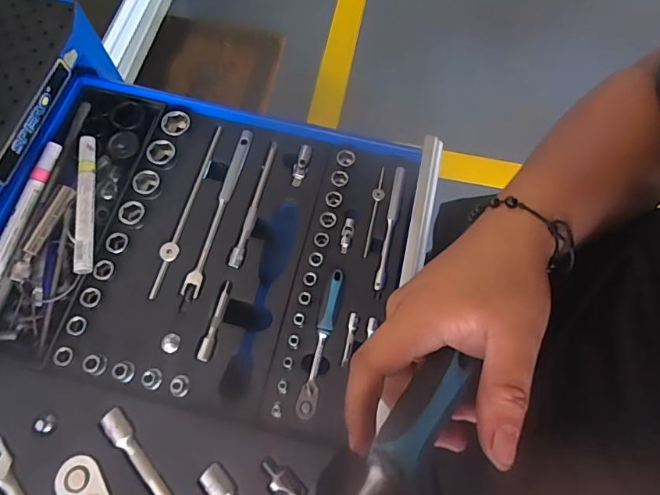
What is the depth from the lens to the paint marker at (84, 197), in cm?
45.9
